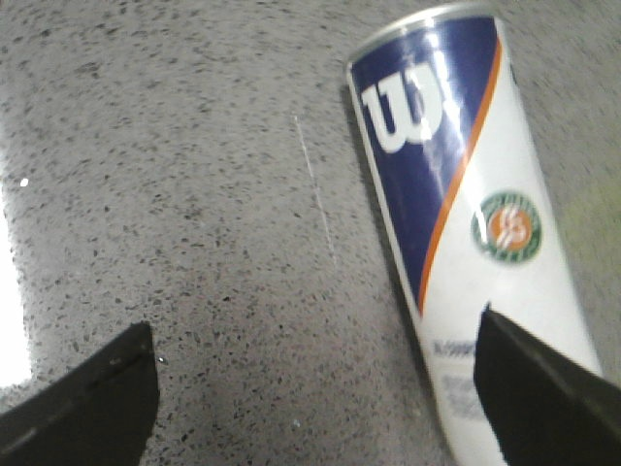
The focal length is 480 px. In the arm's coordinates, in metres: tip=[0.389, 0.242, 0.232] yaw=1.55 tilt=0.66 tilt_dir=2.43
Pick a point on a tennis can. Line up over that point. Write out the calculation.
Tennis can: at (458, 179)
Going straight down, the gripper lands at: (209, 325)
Offset right in the image ~ 0.080 m
Offset up in the image ~ 0.058 m
Image right, in the arm's axes = (cos(yaw), sin(yaw)) = (cos(1.55), sin(1.55)) = (0.021, 1.000)
Image up, in the arm's axes = (-sin(yaw), cos(yaw)) = (-1.000, 0.021)
Move = offset right * image right + offset up * image up = 0.080 * (0.021, 1.000) + 0.058 * (-1.000, 0.021) = (-0.056, 0.081) m
New position = tip + move = (0.389, 0.242) + (-0.056, 0.081) = (0.333, 0.323) m
Length of the move = sqrt((-0.056)**2 + 0.081**2) = 0.098 m
Lined up before moving (within 0.02 m)? 0.098 >= 0.02, so no
